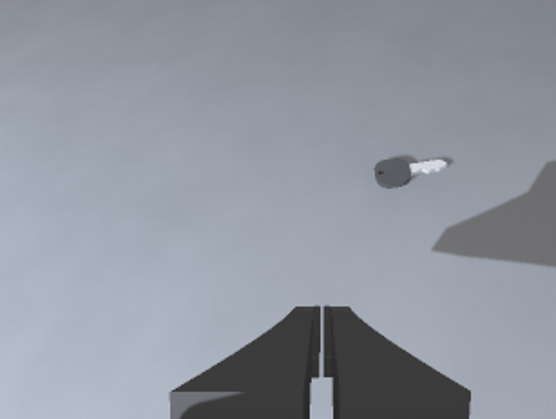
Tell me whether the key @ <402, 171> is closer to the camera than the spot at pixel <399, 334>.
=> nope
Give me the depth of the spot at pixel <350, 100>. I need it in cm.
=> 25.7 centimeters
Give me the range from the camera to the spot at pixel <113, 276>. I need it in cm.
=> 21.0 centimeters
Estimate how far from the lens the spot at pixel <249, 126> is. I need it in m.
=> 0.267 meters
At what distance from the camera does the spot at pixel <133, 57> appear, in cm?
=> 38.7 centimeters
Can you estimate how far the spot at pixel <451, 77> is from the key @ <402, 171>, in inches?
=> 4.0 inches
